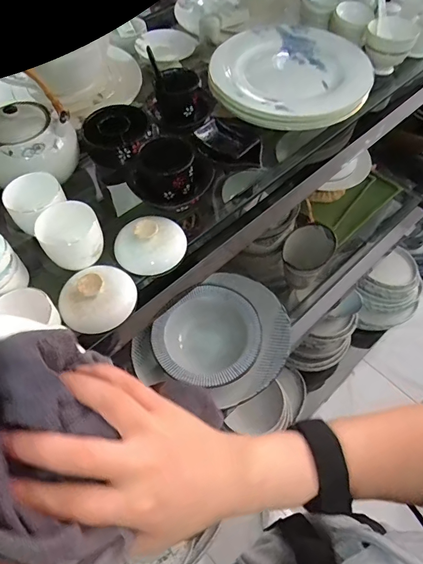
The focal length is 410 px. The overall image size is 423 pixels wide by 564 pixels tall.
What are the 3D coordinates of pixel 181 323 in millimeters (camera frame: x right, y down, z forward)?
(-58, 81, 791)

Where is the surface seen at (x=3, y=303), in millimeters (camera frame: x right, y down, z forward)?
(-244, 25, 477)

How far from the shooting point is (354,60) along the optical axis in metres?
0.69

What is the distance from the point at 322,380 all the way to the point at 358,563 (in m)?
1.21

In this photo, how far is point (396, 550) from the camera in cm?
23.7

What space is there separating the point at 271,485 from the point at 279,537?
236mm

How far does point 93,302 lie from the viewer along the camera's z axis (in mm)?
479

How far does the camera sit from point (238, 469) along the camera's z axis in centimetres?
26.5

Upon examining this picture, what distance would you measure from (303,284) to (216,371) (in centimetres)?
29.5

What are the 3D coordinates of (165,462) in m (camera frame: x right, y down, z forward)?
(-0.028, 0.109, 0.245)

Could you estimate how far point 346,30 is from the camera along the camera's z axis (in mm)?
745

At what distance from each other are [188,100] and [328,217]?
544 millimetres

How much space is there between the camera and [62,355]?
10.67 inches

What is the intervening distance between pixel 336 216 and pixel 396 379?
0.72 meters

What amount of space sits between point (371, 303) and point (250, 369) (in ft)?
2.24

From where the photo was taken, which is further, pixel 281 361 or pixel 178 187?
pixel 281 361

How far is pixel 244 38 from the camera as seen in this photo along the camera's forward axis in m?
0.73

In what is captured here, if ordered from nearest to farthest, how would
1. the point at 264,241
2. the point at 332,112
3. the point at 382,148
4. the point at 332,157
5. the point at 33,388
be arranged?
1. the point at 33,388
2. the point at 332,112
3. the point at 332,157
4. the point at 264,241
5. the point at 382,148

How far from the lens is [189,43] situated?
0.77 m

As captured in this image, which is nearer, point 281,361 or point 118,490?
point 118,490

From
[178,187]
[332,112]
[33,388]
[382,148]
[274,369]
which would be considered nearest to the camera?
[33,388]

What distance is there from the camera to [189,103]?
2.061ft

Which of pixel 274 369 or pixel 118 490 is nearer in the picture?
pixel 118 490
